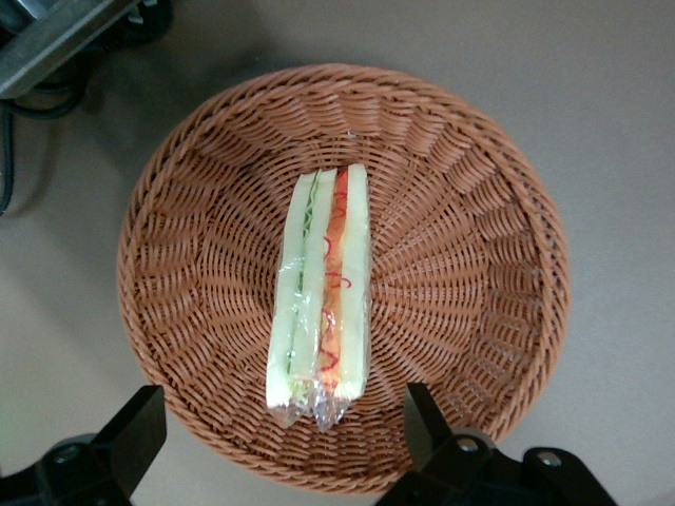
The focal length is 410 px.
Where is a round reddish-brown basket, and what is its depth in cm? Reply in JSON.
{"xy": [469, 289], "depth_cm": 29.1}
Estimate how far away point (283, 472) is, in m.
0.298
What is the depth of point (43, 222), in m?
0.328
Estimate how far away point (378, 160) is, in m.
0.276
